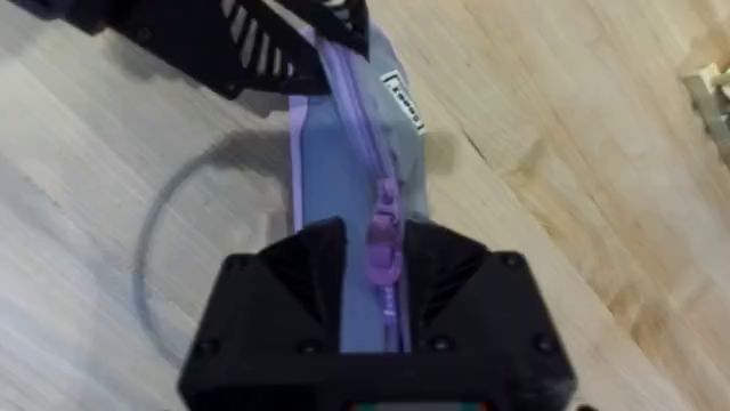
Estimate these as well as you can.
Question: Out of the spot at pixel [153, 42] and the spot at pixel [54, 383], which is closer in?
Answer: That would be the spot at pixel [153, 42].

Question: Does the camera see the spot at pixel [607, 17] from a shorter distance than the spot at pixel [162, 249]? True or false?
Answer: false

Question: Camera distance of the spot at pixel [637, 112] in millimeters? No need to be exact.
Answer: About 335 mm.

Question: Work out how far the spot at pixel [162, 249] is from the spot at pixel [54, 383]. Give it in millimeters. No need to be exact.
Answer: It comes to 110 mm.

